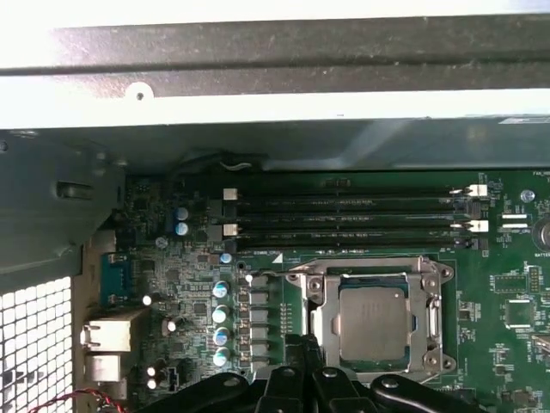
Along the camera's viewing axis, the silvery locking lever at (x=431, y=317) is 20.3 centimetres out.
Depth-wise, of the spot at (x=486, y=59) and the cpu cover at (x=378, y=274), the nearer is the spot at (x=486, y=59).
The estimated depth of the capacitors at (x=222, y=311) from the camera is 20.3 centimetres.
In this image, the depth of the spot at (x=457, y=331) is roughly 20.8 centimetres.
The real-world distance between the capacitors at (x=222, y=311) and the cpu cover at (x=378, y=274) is approximately 9.7 centimetres.
The spot at (x=327, y=360) has a depth from the camera of 20.0 centimetres.
